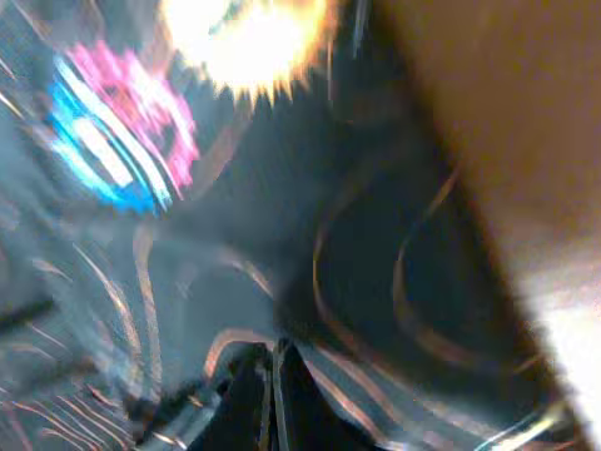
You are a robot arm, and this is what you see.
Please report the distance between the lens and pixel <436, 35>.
84 mm
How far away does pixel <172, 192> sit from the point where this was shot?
121 mm
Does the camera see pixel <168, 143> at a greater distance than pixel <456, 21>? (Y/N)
Y
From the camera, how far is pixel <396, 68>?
88 mm
